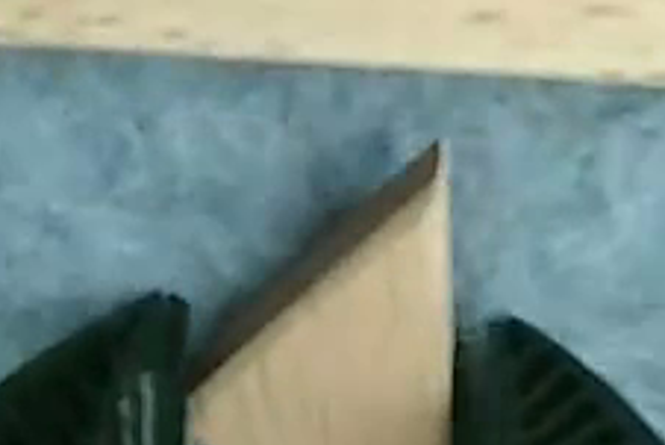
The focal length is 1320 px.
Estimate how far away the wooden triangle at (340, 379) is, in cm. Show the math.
Physical size: about 2.1 cm
Opposite edges: (193, 385), (452, 376)
Size in pixels = sqrt((452 - 193)^2 + (385 - 376)^2) = 259 px
Depth = focal length * physical size / size in pixels = 1320 * 2.1 / 259 = 10.7 cm
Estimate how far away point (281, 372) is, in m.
0.105
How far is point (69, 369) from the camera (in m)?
0.105
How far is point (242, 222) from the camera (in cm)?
10.4
